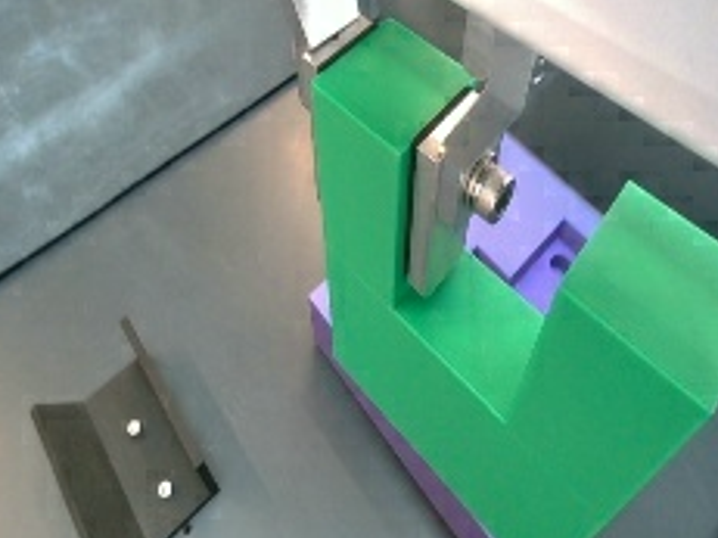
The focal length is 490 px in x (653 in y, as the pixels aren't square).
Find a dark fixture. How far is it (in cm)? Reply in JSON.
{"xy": [128, 468], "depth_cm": 37.7}
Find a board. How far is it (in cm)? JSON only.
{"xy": [548, 234], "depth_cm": 41.2}
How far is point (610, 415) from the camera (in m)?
0.10
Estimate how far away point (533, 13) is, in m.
0.07
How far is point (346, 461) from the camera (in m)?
0.39
